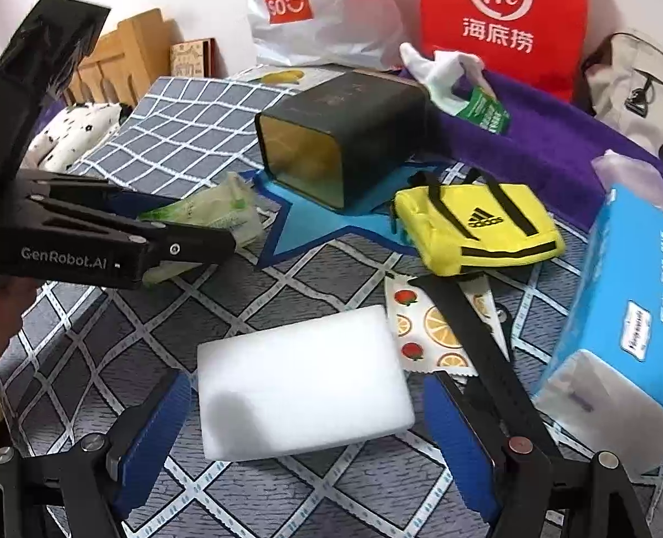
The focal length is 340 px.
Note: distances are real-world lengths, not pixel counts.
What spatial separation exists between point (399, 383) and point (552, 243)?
140 millimetres

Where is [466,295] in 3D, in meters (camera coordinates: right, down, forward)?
(0.076, 0.014, 0.180)

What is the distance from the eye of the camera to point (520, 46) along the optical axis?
31.8 centimetres

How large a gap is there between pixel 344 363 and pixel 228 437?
5.2cm

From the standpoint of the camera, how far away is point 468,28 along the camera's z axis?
346 mm

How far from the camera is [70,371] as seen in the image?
0.15 meters

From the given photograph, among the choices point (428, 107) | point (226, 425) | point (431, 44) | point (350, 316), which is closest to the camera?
point (226, 425)

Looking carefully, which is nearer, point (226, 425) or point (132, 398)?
point (226, 425)

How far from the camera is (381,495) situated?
11.9 centimetres

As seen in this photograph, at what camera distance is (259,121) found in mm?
225

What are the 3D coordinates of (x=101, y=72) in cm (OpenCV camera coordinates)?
(-81.6, -73.3, 87.8)

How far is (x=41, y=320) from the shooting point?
182mm

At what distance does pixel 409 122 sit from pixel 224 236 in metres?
0.17

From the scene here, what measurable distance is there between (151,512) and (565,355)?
0.19m

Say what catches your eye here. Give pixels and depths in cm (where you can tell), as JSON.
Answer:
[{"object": "blue tissue box", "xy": [638, 316]}, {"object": "white foam block", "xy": [300, 382], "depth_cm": 12.0}, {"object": "fruit-print wrapper", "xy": [416, 327], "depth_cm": 16.4}, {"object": "black strap", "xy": [477, 338], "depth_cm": 15.8}]

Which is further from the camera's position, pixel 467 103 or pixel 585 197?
pixel 467 103

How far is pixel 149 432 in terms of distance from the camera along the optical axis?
0.242ft

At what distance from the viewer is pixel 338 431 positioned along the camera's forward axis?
10.9 cm
